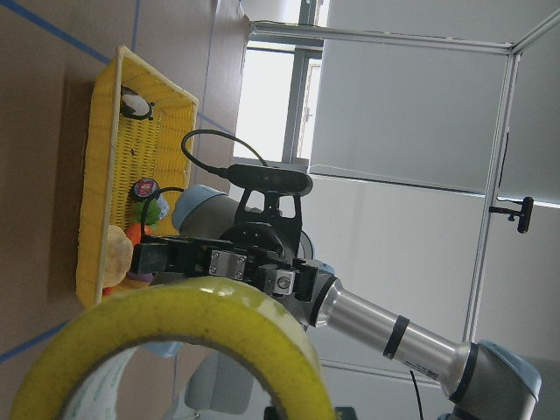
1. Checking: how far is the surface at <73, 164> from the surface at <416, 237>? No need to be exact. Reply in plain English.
Approximately 69 inches.
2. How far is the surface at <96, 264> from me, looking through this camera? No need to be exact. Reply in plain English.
Roughly 22 inches.
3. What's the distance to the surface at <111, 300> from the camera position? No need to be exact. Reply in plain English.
The depth is 5 inches.
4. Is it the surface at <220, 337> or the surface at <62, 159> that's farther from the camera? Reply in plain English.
It would be the surface at <62, 159>.
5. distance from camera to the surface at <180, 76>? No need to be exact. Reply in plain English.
I'd say 35 inches.
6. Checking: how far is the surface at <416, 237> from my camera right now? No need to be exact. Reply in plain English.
Around 79 inches.
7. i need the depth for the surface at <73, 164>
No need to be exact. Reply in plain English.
I'd say 23 inches.
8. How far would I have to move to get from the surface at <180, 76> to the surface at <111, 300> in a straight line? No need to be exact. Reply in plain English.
About 34 inches.
